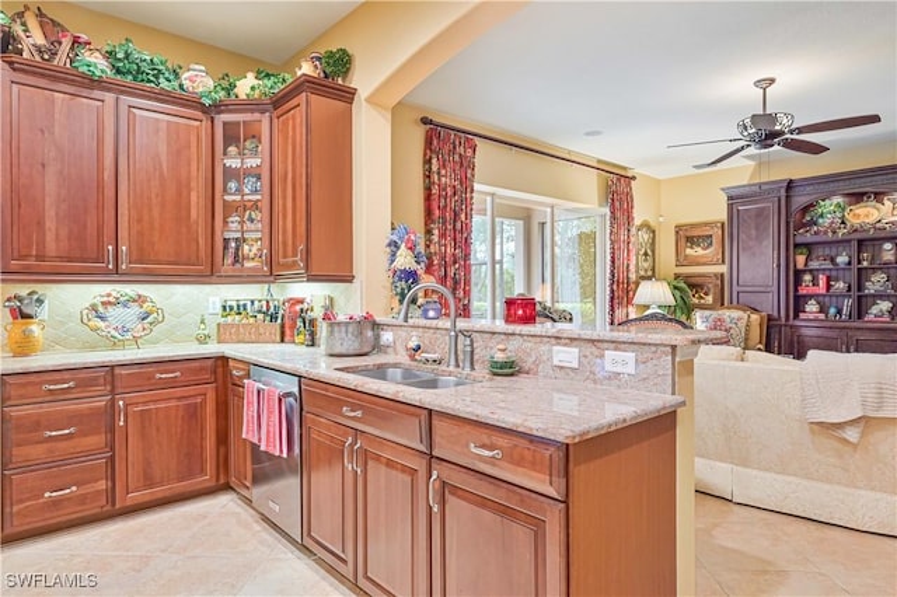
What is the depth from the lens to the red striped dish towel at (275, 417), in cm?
275.6
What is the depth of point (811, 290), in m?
6.393
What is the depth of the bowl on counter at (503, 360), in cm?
238.3
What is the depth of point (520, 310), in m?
2.586
